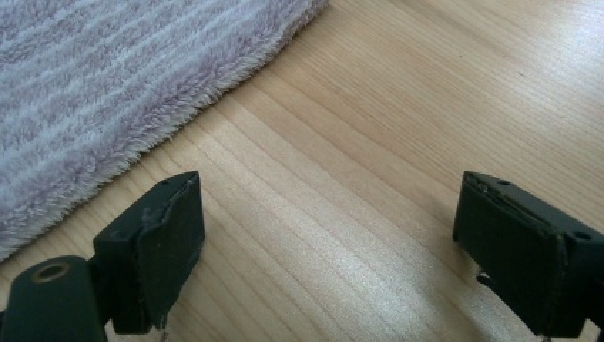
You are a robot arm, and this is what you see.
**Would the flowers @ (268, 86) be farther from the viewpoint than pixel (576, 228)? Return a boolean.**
I don't see any flowers in this image.

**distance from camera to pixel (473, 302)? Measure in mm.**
Looking through the camera, pixel (473, 302) is about 92 mm away.

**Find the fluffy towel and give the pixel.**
(107, 91)

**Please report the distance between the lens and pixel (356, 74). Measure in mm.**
The camera is separated from pixel (356, 74) by 135 mm.

